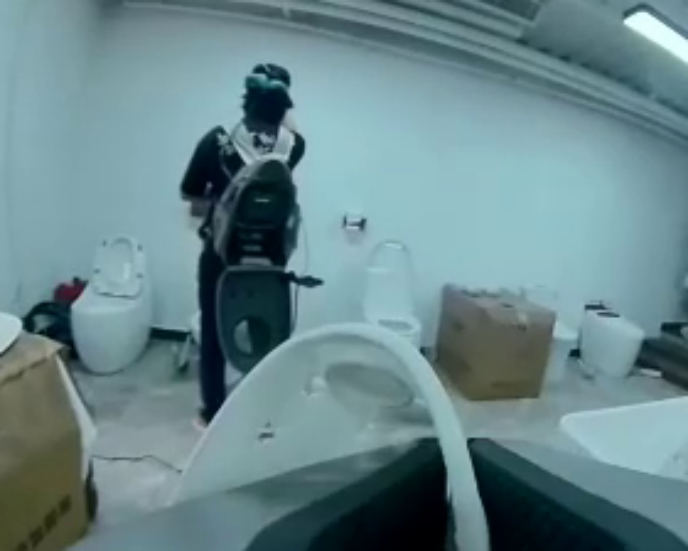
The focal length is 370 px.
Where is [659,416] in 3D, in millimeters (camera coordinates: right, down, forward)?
(1133, 565, 1017)

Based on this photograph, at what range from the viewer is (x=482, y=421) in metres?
2.114

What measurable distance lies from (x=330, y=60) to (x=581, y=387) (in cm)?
334.3

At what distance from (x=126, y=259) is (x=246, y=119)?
1.543 meters

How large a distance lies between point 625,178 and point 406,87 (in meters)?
2.450

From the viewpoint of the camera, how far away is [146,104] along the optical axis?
8.743ft

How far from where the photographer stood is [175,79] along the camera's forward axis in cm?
265.2

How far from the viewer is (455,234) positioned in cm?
298.4

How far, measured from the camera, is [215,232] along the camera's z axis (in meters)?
1.573

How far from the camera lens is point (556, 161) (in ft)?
9.612

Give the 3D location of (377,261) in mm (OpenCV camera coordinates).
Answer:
(243, -101, 2811)

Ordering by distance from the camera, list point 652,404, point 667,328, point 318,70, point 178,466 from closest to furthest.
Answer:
point 652,404, point 178,466, point 318,70, point 667,328

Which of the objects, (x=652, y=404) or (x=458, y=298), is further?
(x=458, y=298)

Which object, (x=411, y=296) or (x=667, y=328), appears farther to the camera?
(x=667, y=328)

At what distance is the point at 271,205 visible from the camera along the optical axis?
1.569 meters

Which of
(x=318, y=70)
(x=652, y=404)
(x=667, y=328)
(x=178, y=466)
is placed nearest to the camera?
(x=652, y=404)

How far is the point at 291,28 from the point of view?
103.82 inches

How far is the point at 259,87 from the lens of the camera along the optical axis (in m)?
1.571

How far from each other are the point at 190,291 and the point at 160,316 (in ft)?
1.021

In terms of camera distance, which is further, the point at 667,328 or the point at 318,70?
the point at 667,328

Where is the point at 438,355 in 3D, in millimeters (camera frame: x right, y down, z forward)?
(771, 683, 3032)

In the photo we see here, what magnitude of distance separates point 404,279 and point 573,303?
185.4 cm

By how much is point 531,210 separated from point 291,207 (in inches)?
92.87
